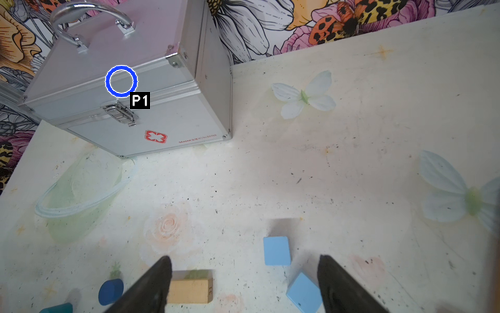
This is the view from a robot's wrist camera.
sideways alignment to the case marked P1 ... 0.140 m left
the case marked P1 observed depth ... 0.204 m
